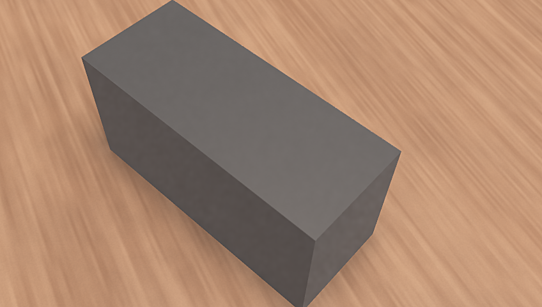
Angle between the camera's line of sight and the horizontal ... 54 degrees
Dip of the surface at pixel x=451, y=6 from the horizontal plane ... 0 degrees
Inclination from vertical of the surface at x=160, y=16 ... 90 degrees
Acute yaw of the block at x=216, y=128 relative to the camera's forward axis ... 51 degrees
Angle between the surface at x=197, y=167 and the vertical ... 0 degrees
